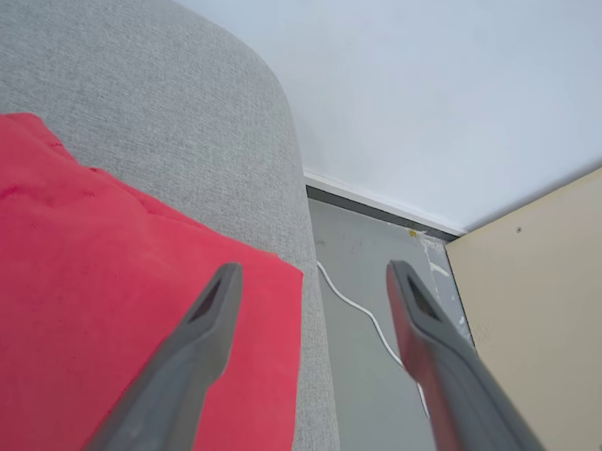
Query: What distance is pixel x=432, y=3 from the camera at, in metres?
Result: 0.431 m
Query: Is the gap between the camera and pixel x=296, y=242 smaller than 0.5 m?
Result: yep
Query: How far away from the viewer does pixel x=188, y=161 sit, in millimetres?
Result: 239 mm
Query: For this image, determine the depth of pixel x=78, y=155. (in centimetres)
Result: 19.6 cm
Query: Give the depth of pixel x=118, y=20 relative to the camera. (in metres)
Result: 0.266 m
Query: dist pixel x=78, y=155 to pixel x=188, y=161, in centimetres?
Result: 6.1 cm
